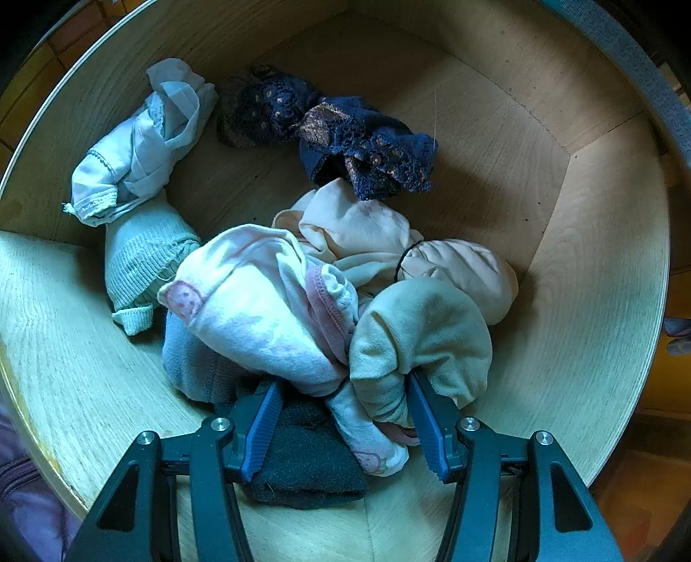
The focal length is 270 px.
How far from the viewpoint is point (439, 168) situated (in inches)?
6.53

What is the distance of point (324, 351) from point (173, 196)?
0.155 meters

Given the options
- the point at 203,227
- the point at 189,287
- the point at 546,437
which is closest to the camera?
the point at 546,437

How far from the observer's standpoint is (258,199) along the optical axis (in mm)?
155

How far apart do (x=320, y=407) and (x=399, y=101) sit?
0.709 feet

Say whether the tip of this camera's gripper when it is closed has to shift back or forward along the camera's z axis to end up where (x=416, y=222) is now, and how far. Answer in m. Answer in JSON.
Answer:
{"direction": "forward", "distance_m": 0.036}

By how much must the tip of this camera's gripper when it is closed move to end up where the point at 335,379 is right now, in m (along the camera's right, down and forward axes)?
(-0.005, -0.007, -0.031)

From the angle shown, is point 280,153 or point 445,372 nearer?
point 445,372

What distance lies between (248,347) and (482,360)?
0.097 m

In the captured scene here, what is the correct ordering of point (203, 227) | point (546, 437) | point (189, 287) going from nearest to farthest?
point (546, 437) < point (189, 287) < point (203, 227)

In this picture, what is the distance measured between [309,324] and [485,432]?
0.070 m

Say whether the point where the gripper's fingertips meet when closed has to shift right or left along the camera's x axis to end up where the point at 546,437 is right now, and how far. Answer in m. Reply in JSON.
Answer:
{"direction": "right", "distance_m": 0.064}

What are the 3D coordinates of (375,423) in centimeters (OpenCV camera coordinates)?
(1.3, 5.2, 10.6)

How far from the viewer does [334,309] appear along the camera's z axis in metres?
0.092

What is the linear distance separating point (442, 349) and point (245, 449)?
7.9 cm

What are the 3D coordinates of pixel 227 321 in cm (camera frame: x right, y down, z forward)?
(-4.1, 0.7, 8.6)

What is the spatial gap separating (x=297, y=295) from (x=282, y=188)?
0.098 metres

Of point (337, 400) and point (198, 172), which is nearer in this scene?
point (337, 400)

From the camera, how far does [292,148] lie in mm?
160

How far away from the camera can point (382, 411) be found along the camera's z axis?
0.320 ft

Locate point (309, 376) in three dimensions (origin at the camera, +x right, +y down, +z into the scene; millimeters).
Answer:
(-13, 28, 94)

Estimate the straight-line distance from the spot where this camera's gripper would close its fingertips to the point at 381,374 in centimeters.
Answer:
4.3

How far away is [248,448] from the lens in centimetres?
6.6

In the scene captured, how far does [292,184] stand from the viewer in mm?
159

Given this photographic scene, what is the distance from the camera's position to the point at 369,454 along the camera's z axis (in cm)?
10.7

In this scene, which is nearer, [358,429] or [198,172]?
[358,429]

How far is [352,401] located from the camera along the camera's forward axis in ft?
0.335
